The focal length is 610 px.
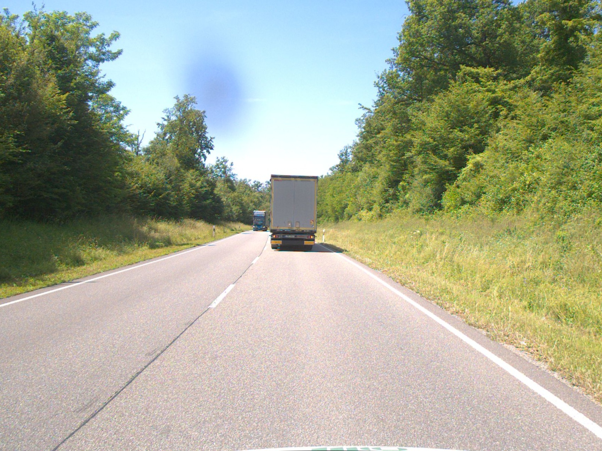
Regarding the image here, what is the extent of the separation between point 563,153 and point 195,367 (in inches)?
1006

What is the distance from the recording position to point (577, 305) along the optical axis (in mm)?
10109

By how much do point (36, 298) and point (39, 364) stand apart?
6262mm

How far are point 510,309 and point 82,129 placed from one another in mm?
30274

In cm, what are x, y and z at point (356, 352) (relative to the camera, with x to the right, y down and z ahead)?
(68, 147, 735)

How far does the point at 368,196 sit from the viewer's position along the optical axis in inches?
2855

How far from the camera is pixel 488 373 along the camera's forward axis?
6.27 m

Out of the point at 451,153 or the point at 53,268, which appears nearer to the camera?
the point at 53,268

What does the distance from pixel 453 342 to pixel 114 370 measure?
4242 mm

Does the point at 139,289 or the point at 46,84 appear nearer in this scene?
the point at 139,289

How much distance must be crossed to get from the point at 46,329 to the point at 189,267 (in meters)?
11.9

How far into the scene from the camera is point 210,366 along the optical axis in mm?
6587

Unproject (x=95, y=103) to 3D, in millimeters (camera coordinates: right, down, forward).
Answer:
(-12998, -7375, 38955)

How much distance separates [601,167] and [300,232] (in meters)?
15.5

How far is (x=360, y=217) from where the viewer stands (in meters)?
78.4

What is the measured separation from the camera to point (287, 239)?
33467 millimetres

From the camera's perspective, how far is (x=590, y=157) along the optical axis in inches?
913

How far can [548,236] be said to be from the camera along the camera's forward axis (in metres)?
19.2

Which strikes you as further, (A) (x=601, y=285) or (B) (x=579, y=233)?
(B) (x=579, y=233)

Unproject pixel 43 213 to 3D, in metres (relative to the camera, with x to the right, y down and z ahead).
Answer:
(-13.42, -0.59, 32.28)

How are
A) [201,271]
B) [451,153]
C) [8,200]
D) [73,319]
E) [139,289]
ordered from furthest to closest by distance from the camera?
[451,153] → [8,200] → [201,271] → [139,289] → [73,319]

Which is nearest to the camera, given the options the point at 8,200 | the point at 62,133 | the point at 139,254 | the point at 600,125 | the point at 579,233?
the point at 579,233

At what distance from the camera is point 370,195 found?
73.6 meters
